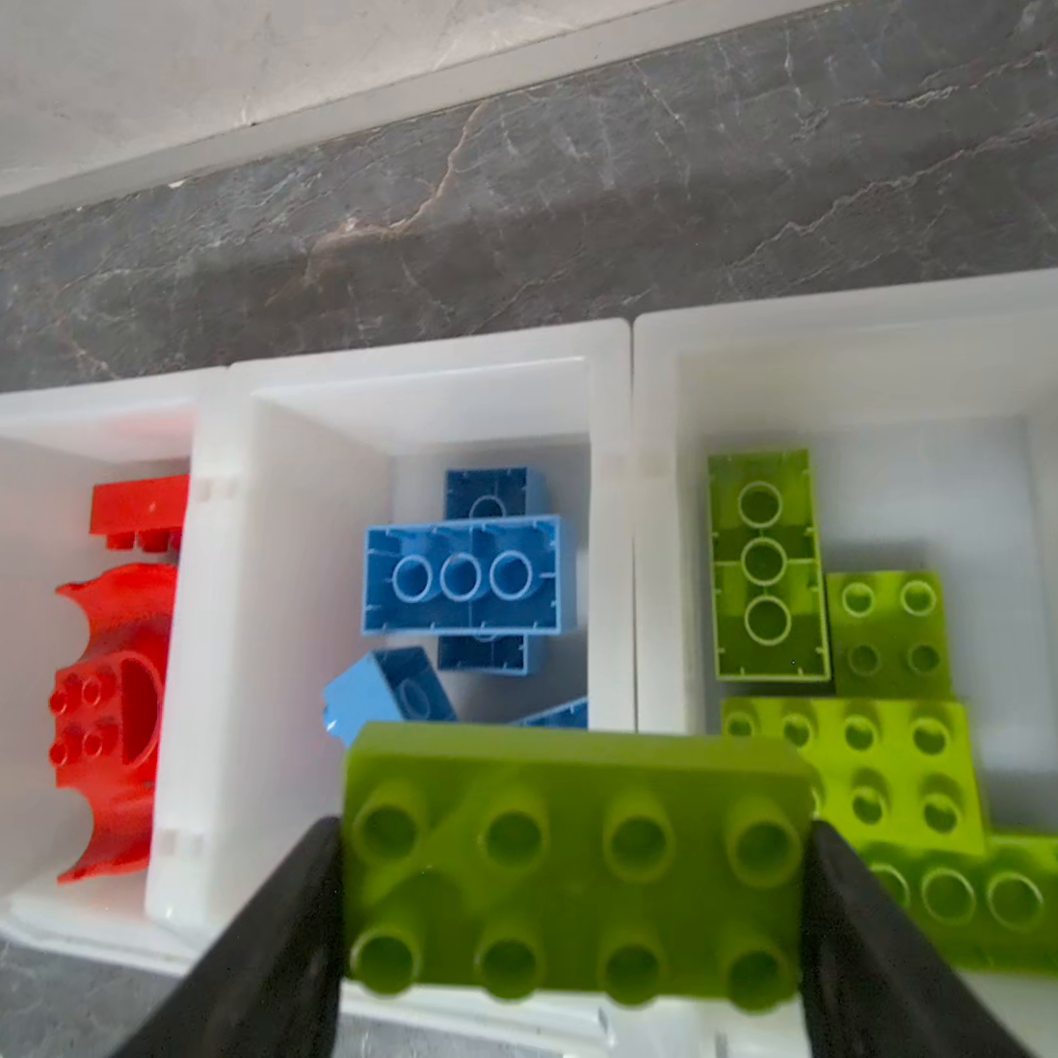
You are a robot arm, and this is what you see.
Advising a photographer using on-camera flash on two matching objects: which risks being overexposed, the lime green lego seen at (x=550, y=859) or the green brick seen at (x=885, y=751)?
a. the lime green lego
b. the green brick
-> a. the lime green lego
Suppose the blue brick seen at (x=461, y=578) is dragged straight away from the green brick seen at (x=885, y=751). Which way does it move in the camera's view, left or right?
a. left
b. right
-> a. left
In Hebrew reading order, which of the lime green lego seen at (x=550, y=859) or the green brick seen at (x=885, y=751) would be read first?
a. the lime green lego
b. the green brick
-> b. the green brick
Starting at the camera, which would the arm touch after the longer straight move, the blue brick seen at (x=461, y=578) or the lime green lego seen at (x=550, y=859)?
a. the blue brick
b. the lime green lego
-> a. the blue brick
